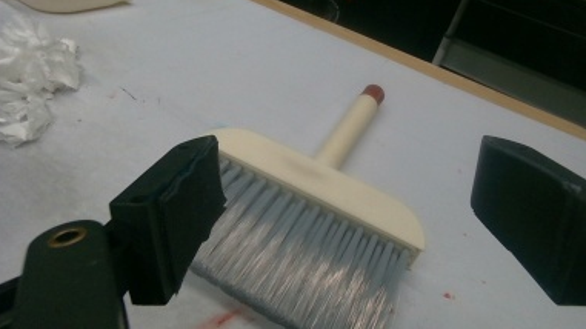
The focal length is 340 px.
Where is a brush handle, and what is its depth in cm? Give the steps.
Position in the image: (342, 139)
Edge pixels: (342, 119), (362, 133)
Size in pixels = √((362 - 342)² + (133 - 119)²) = 24 px
Physical size ≈ 2.1 cm
Depth = focal length × physical size / size in pixels = 340 × 2.1 / 24 = 29.8 cm
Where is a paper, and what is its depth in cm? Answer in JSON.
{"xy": [37, 66], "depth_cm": 24.3}
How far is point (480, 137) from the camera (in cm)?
34.3
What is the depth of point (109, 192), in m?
0.203
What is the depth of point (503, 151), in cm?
8.5
